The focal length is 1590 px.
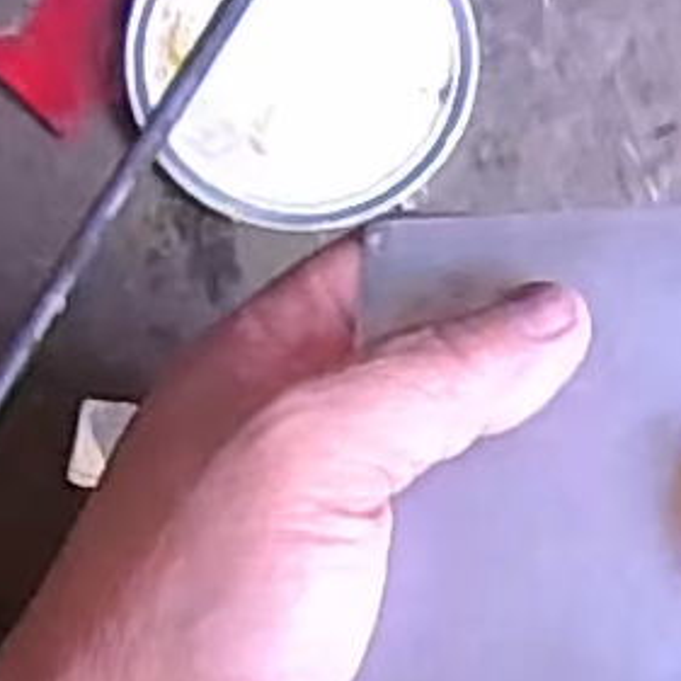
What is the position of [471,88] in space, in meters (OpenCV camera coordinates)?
(0.058, -0.112, 0.704)

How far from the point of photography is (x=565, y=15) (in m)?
0.72

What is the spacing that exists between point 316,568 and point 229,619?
0.01m

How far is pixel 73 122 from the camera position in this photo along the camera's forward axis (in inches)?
27.92

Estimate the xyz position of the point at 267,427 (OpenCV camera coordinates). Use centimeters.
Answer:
(-1.1, 1.3, 24.5)

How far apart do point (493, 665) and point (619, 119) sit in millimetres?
474

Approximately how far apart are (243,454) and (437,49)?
19.07 inches

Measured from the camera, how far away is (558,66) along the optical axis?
71.3 cm

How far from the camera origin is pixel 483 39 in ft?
2.35

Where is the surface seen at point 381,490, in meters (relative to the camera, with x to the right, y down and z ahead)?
(0.006, 0.024, 0.252)

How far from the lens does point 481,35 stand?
2.343 ft

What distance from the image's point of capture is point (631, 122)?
70.9 centimetres

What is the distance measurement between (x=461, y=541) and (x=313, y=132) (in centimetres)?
44.2

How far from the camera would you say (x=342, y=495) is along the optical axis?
9.64 inches

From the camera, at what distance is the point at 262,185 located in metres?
0.70

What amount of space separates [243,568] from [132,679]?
0.93 inches

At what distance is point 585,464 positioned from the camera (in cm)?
27.9

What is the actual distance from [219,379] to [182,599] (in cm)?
4.6
